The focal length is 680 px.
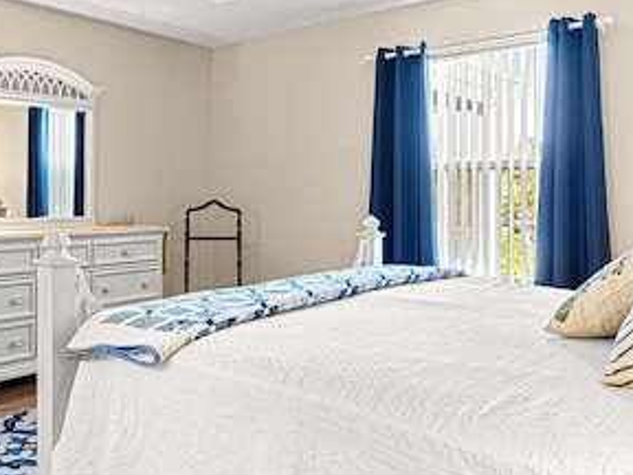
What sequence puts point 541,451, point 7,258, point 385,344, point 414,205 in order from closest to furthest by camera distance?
point 541,451
point 385,344
point 7,258
point 414,205

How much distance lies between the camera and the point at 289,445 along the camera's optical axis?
1545 mm

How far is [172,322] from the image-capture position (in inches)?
74.4

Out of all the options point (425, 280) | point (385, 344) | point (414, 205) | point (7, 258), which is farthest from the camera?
point (414, 205)

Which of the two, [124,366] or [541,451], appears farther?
[124,366]

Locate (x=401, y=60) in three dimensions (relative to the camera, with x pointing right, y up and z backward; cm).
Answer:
(52, 114, -441)

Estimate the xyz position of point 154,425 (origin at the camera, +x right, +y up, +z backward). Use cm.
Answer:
(-43, -49, -177)

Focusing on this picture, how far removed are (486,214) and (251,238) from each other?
1.80 metres

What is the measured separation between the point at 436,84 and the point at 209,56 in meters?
1.97

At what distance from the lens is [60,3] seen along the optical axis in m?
4.07

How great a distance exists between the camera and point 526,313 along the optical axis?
93.0 inches

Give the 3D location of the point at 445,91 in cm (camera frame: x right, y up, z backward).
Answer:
(78, 93, -440)

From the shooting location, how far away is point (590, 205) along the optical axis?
3.80 m

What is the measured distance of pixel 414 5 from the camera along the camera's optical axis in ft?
14.4

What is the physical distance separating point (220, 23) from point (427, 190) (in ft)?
6.04

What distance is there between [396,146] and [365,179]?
1.15 feet

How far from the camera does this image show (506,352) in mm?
1812

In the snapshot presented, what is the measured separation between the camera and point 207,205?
531 centimetres

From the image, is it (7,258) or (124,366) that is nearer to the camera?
(124,366)

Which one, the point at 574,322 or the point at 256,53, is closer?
the point at 574,322

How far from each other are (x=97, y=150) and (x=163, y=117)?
684mm

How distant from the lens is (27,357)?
375 centimetres

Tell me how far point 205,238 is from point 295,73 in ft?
4.69
